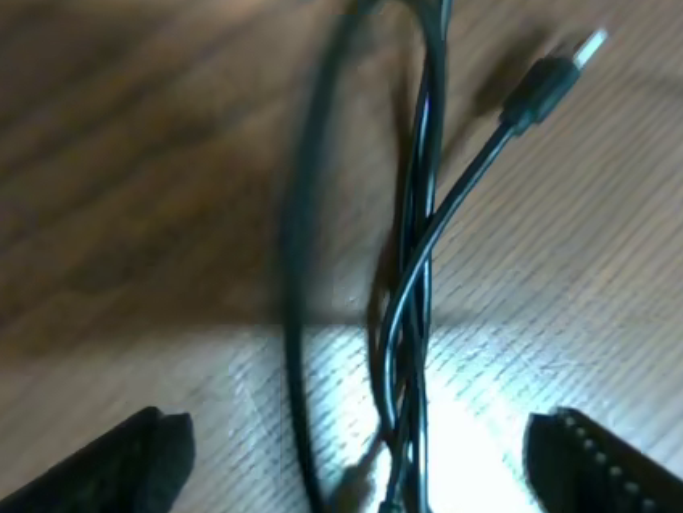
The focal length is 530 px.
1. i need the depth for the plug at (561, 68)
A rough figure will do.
Roughly 143 millimetres.
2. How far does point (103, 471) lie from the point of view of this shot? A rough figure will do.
Roughly 76 millimetres.
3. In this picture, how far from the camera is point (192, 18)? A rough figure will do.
Roughly 134 millimetres.
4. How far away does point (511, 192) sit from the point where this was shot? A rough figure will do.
Roughly 156 millimetres.
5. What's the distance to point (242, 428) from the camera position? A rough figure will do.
Roughly 147 millimetres.
